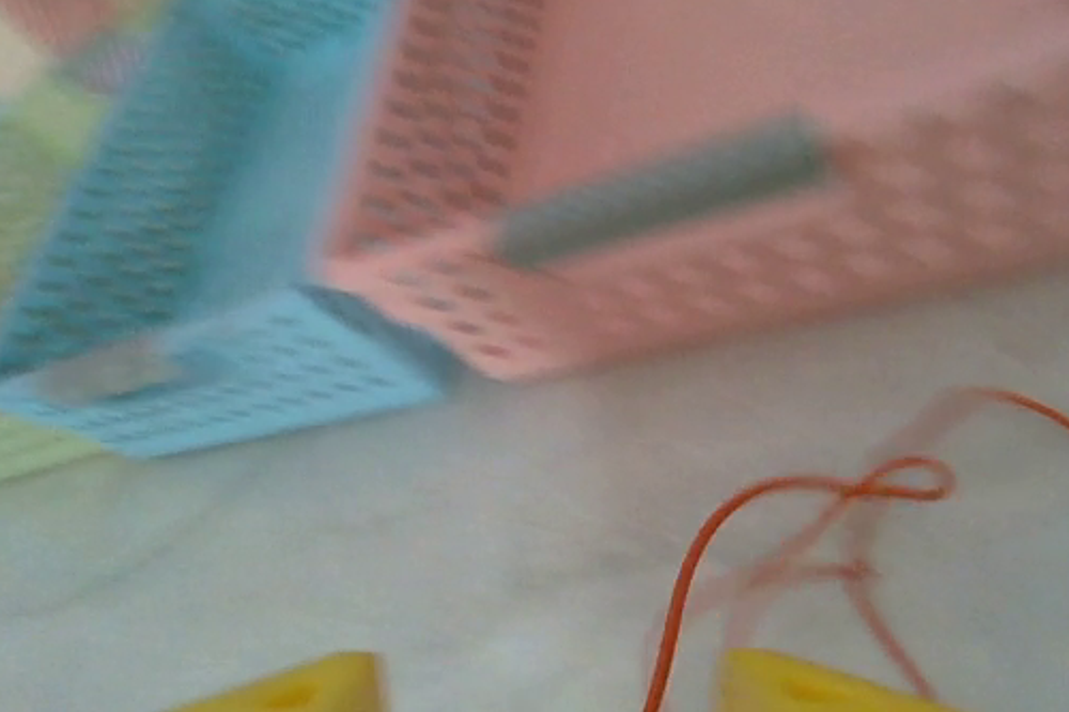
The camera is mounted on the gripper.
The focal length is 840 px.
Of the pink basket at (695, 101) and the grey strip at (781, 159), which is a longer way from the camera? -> the pink basket
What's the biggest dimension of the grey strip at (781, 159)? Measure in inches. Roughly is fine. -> 3 in
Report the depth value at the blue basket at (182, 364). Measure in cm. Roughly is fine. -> 28 cm
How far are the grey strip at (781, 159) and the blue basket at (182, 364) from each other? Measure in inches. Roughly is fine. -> 8 in
